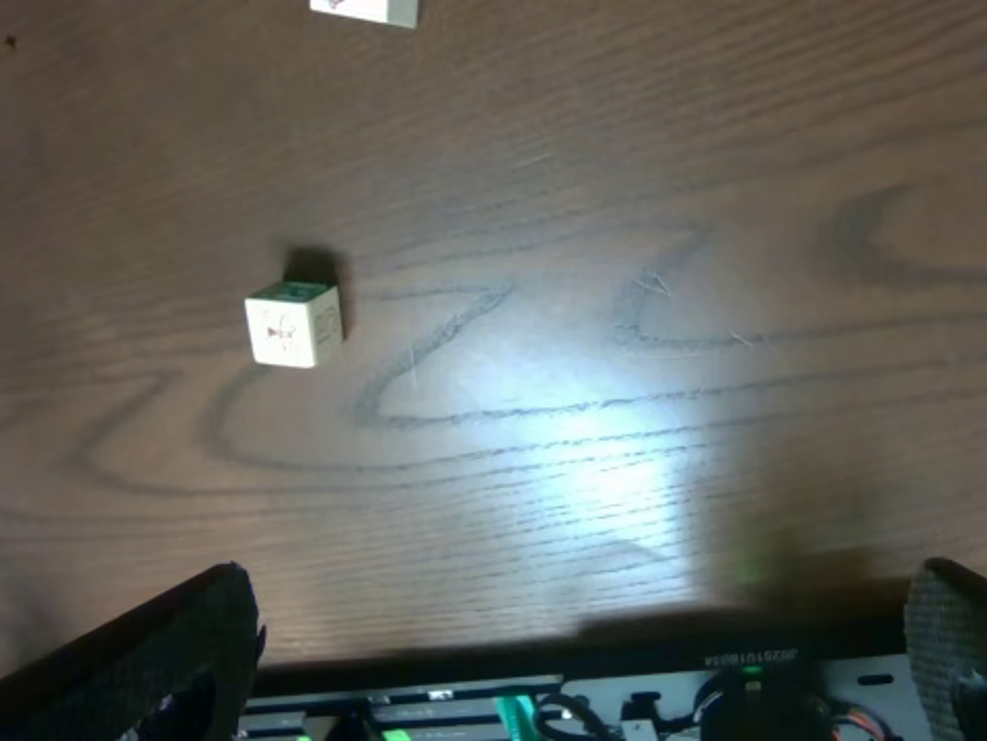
Relative to the gripper, how far over to the left or right is the white block at (x=293, y=309)? Roughly is fine. Use a full sentence. Answer: Seen from the wrist camera, the white block at (x=293, y=309) is offset from the fingertips by 5 inches left.
Estimate the distance from the camera to the white block at (x=293, y=309). Roughly is fine. Use a full sentence. Answer: The estimated depth of the white block at (x=293, y=309) from the camera is 11 inches.
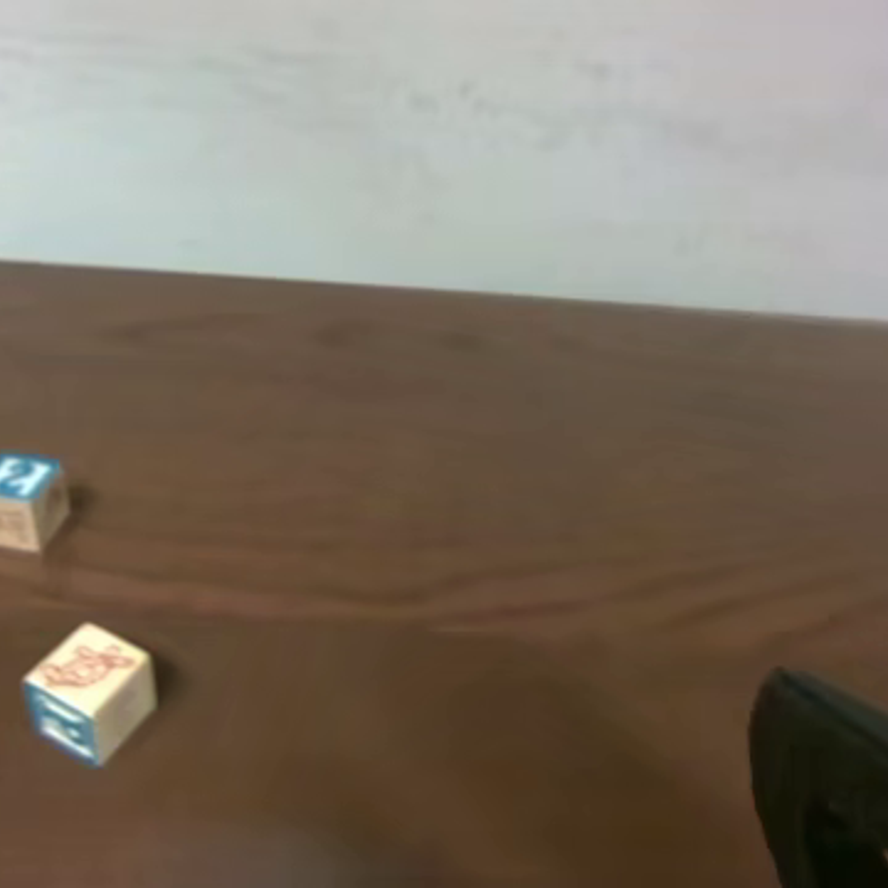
Relative to the gripper, how far over to the left or right is the block at (x=90, y=686)? Roughly is fine. Use a full sentence. Answer: Seen from the wrist camera, the block at (x=90, y=686) is offset from the fingertips by 3 inches left.
Estimate the distance from the camera to the block at (x=90, y=686). Roughly is fine. Use a full sentence. Answer: The estimated depth of the block at (x=90, y=686) from the camera is 10 inches.
